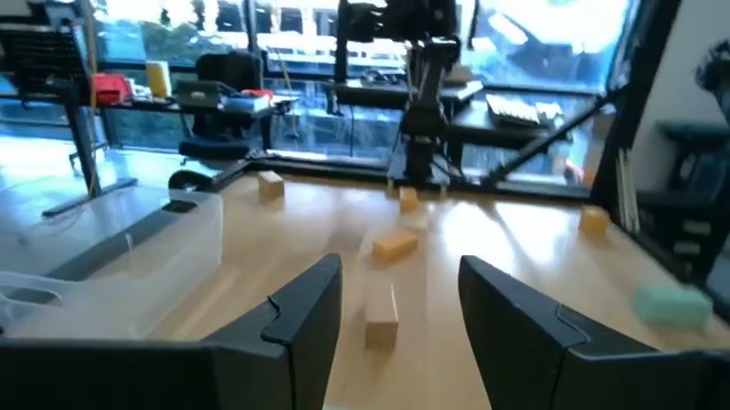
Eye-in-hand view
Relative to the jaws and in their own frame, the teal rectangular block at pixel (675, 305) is 32 cm right, 18 cm down and 24 cm forward.
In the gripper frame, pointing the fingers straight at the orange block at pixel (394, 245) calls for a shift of 2 cm right and 16 cm down.
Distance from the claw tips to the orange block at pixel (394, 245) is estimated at 39 cm.
